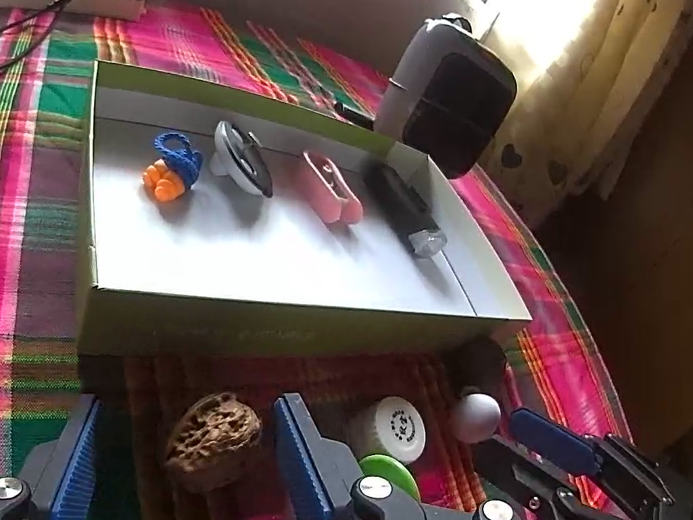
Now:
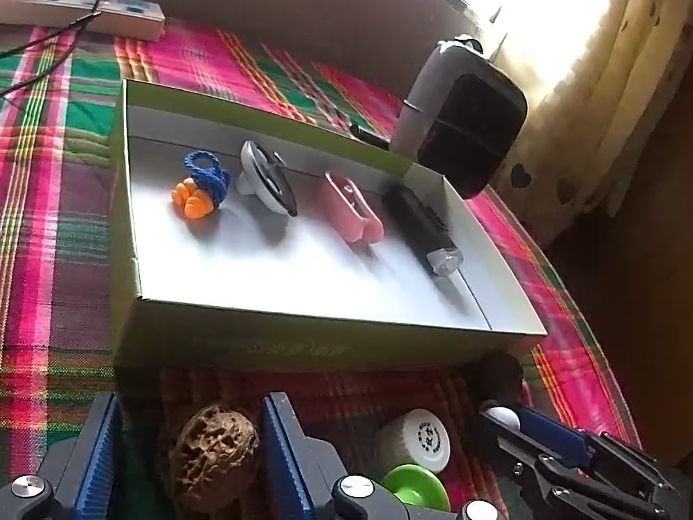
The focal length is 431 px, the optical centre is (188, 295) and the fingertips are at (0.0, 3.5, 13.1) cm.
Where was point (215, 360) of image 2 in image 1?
[180, 347]
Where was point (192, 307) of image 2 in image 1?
[152, 295]
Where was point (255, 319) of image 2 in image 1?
[224, 307]
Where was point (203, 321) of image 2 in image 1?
[166, 309]
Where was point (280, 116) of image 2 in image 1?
[259, 95]
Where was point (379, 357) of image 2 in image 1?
[356, 344]
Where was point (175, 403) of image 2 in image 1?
[139, 392]
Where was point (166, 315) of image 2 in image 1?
[124, 304]
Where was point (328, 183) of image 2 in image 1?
[306, 163]
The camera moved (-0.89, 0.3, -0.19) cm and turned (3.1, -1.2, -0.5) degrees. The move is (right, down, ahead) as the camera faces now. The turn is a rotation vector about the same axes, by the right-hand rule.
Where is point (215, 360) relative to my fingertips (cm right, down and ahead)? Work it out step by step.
In image 1: (180, 347)
Lens distortion: small
With the camera's turn undone = (180, 347) rotated by (-3.1, 1.2, 0.5) degrees = (188, 371)
Shift in x = 188 - 215 = -27 px
Pixels from centre = 188 - 188 = 0 px
Depth = (focal length * move right - pixels from centre * move ahead) / shift = (431 * (-0.89) - 0 * (-0.19)) / (-27) = (-383.59 - 0) / (-27) = -383.59 / (-27) = 14.2 cm
Right of the camera = (x - centre x) * depth / focal length = (215 - 188) * 14.2 / 431 = 0.9 cm
Down from the camera = (y - centre y) * depth / focal length = (360 - 295) * 14.2 / 431 = 2.1 cm
From the fingertips = (right, down, depth) - fingertips = (0.9, 2.1, 14.2) - (0.0, 3.5, 13.1) = (0.9, -1.4, 1.1) cm
If I closed now, would that point be between the fingertips? maybe
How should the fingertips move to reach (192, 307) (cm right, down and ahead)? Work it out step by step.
In image 1: (152, 295)
Lens distortion: small
With the camera's turn undone = (152, 295) rotated by (-3.1, 1.2, 0.5) degrees = (161, 318)
Shift in x = 161 - 192 = -31 px
Pixels from centre = 161 - 188 = -27 px
Depth = (focal length * move right - pixels from centre * move ahead) / shift = (431 * (-0.89) - (-27) * (-0.19)) / (-31) = (-383.59 - 5.13) / (-31) = -388.72 / (-31) = 12.5 cm
Right of the camera = (x - centre x) * depth / focal length = (192 - 188) * 12.5 / 431 = 0.1 cm
Down from the camera = (y - centre y) * depth / focal length = (307 - 295) * 12.5 / 431 = 0.3 cm
From the fingertips = (right, down, depth) - fingertips = (0.1, 0.3, 12.5) - (0.0, 3.5, 13.1) = (0.1, -3.2, -0.6) cm
If I closed now, would that point be between the fingertips? no
